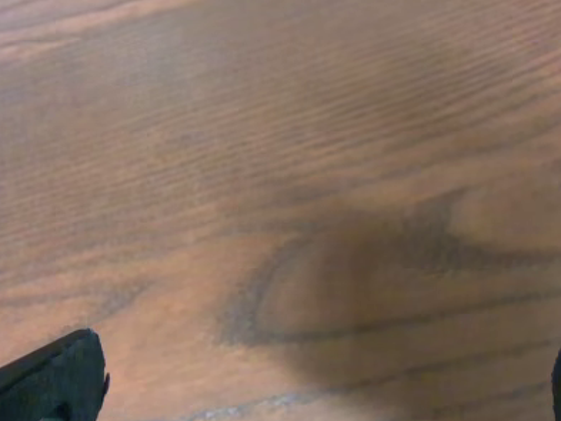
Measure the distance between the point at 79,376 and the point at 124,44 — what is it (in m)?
0.256

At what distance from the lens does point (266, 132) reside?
249 millimetres

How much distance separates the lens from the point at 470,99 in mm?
230

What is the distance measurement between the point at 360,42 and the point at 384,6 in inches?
1.19

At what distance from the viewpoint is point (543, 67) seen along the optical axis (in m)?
0.228

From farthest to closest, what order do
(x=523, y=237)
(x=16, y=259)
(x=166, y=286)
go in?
(x=16, y=259) → (x=166, y=286) → (x=523, y=237)

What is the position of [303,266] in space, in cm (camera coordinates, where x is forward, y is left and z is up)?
(21.6, -1.1, -2.6)

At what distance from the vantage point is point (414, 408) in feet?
0.596

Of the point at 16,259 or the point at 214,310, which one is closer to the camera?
the point at 214,310

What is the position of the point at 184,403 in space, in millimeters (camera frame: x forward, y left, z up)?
(203, 40, -82)

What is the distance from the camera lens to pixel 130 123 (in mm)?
272

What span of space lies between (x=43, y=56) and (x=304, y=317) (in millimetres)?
243

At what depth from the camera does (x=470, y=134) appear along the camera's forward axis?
0.223 meters

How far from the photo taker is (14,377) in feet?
0.259

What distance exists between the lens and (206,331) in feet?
0.701

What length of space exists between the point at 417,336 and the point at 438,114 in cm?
11.2

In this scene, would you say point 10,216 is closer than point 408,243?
No

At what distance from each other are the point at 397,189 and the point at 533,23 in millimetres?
126

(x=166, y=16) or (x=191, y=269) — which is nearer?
(x=191, y=269)

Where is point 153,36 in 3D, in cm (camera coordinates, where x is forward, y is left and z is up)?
(29.7, 7.9, 10.9)

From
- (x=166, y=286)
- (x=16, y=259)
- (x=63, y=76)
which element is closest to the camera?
(x=166, y=286)

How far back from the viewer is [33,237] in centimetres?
25.5

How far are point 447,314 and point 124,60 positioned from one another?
238mm
